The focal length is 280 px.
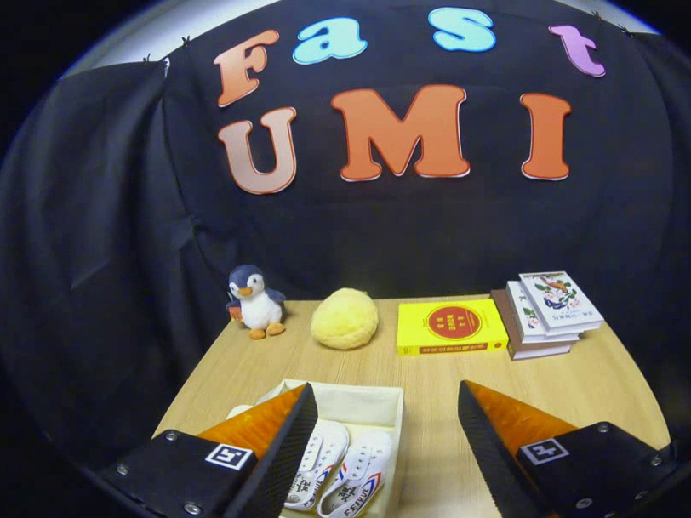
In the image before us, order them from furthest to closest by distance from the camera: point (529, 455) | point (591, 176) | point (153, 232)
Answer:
point (153, 232), point (591, 176), point (529, 455)

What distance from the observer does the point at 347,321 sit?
0.522m

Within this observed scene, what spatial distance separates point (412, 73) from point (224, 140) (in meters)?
0.615

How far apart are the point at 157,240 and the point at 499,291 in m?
1.093

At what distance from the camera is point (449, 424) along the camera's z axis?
0.327 m

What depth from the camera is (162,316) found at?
82.6cm

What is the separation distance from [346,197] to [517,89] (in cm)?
58.9

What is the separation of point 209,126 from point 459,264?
0.966 m

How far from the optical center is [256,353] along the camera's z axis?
1.907ft

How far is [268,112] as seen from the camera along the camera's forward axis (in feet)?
2.322

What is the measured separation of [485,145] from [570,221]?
33.7 cm

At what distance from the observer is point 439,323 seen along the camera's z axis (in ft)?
1.727

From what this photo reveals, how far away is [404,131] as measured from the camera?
63.0cm

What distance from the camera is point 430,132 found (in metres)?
0.612

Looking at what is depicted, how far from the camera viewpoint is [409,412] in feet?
1.197

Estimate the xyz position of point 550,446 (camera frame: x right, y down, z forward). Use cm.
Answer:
(6.5, 7.1, 5.1)

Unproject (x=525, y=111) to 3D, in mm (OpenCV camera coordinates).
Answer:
(435, -447, 505)

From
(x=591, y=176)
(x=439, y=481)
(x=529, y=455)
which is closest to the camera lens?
(x=529, y=455)

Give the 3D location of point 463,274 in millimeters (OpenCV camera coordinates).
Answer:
(330, 47, 735)

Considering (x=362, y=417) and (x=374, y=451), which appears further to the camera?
(x=362, y=417)

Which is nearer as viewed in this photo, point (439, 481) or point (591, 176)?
point (439, 481)

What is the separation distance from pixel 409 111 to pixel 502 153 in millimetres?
265

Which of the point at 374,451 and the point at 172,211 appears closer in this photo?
the point at 374,451
